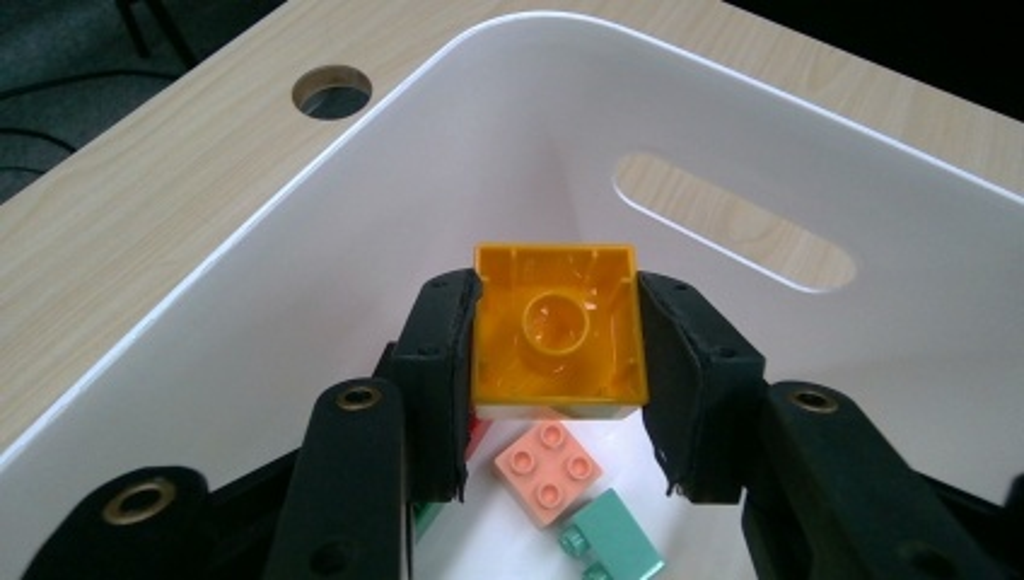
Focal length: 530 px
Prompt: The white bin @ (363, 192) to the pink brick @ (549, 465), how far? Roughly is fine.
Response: about 13 cm

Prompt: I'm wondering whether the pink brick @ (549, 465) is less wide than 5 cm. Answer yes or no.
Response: yes

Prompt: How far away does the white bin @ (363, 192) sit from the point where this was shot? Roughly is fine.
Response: about 13 cm

